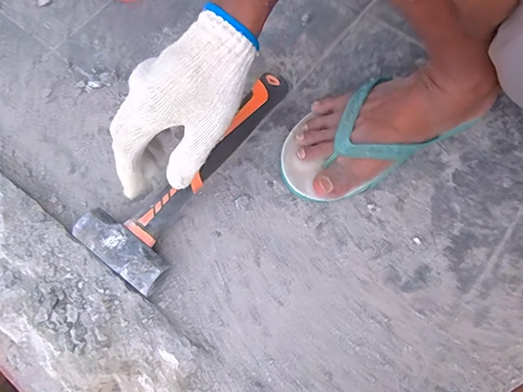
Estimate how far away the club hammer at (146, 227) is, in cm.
46.5
